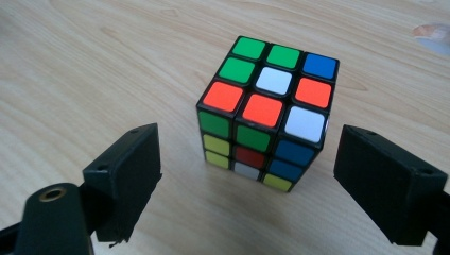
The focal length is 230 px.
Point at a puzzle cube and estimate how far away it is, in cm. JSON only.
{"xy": [265, 113], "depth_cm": 9.9}
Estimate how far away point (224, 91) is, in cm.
10.5
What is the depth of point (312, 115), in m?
0.097
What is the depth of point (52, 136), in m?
0.159
